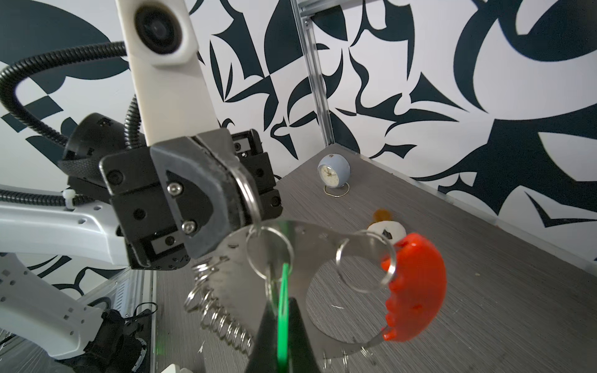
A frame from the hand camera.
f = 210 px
the point at (x=150, y=294) depth (from camera) = 58.1 centimeters
the point at (x=294, y=58) ↔ the point at (x=334, y=52) distance = 12.8 centimeters
front-most of the point at (x=298, y=337), the point at (x=334, y=52) = the point at (x=298, y=337)
the point at (x=173, y=131) depth estimate = 13.2 centimeters
foreground pick, the point at (x=489, y=336) vs the point at (x=448, y=208) = the point at (x=489, y=336)
the point at (x=489, y=336) / the point at (x=298, y=337) distance = 40.9 centimeters
camera depth of the point at (x=294, y=58) = 66.1 centimeters
distance the point at (x=150, y=294) to the point at (x=173, y=131) = 62.4 centimeters
